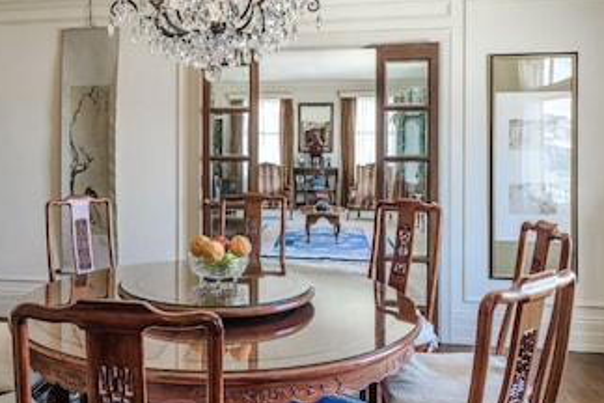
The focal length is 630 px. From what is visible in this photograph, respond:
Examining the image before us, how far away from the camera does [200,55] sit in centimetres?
254

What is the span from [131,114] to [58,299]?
2.36 m

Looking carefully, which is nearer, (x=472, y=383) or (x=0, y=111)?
(x=472, y=383)

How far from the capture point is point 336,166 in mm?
10995

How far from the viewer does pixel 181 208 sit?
451cm

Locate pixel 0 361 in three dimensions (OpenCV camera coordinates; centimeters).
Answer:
(-111, 59, 228)

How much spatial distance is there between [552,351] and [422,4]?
303 centimetres

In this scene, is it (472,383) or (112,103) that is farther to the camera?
(112,103)

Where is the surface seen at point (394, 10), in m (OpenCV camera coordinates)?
(0.62, -1.31, 4.27)

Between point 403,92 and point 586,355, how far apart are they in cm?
200

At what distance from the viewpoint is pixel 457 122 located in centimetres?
432

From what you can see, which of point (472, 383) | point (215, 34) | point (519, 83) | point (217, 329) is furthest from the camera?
point (519, 83)

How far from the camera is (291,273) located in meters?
2.92

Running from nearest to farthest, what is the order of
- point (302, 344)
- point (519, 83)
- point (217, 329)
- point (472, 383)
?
point (217, 329)
point (472, 383)
point (302, 344)
point (519, 83)

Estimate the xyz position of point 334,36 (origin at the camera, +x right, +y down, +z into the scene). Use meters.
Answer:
(0.22, -1.16, 4.33)

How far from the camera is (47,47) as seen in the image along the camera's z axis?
4.46 m

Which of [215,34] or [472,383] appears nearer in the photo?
[472,383]

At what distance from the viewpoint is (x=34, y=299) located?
235 cm

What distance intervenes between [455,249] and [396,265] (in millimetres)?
1377

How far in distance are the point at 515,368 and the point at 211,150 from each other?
3.19 meters

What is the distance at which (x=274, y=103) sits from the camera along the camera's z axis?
35.7 ft

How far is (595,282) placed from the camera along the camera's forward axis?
4.35 meters

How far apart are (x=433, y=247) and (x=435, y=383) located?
0.86 meters
